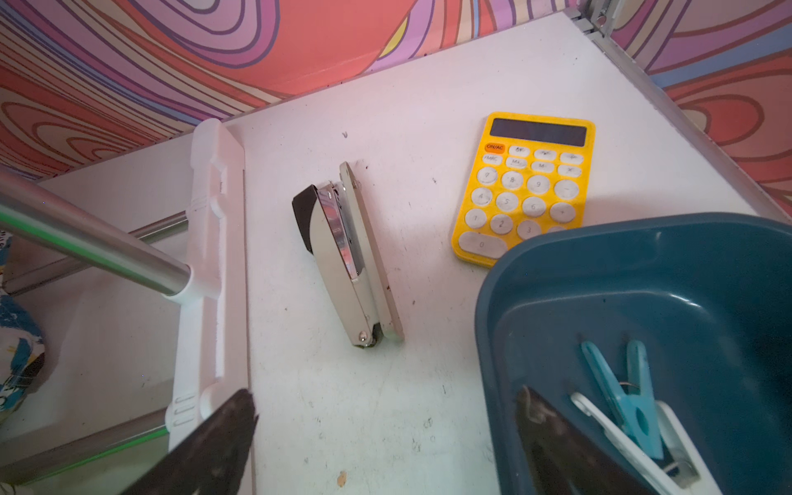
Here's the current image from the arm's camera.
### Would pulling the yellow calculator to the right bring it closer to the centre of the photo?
No.

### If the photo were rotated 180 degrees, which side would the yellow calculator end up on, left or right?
Left.

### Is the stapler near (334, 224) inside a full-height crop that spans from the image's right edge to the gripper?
No.

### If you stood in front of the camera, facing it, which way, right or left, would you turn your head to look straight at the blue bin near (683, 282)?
Left.

